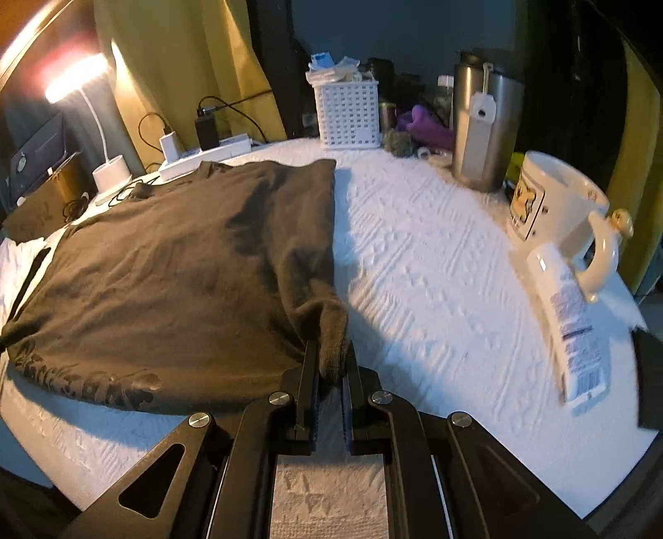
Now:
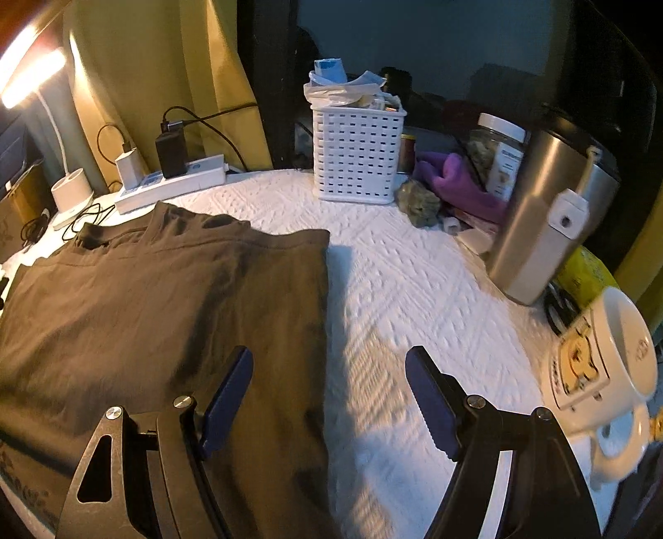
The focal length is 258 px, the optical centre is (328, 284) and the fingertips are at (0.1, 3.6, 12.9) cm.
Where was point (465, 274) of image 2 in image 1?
[435, 176]
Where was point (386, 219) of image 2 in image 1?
[375, 155]
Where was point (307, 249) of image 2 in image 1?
[320, 168]
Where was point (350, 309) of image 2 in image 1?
[352, 194]
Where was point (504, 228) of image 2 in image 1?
[455, 140]
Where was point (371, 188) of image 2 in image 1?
[362, 138]
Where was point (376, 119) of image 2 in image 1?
[357, 88]
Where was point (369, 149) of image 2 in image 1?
[355, 109]
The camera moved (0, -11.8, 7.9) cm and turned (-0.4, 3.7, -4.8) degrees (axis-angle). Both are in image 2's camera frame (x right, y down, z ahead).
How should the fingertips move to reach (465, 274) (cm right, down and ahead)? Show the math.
Match in image 1: (435, 176)
Lens distortion: too large to triangulate
Depth by eye ≈ 21.7 cm
Right of the camera ≈ 12.9 cm
Down from the camera ≈ -0.9 cm
Offset = (right, down, depth) - fingertips = (12.9, -0.9, 21.7) - (0.1, 3.6, 12.9) = (12.8, -4.5, 8.8) cm
Between the fingers? no
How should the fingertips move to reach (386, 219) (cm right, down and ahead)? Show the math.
Match in image 1: (375, 155)
Lens distortion: too large to triangulate
Depth by eye ≈ 27.0 cm
Right of the camera ≈ 6.4 cm
Down from the camera ≈ -7.1 cm
Offset = (right, down, depth) - fingertips = (6.4, -7.1, 27.0) - (0.1, 3.6, 12.9) = (6.3, -10.7, 14.1) cm
Between the fingers? no
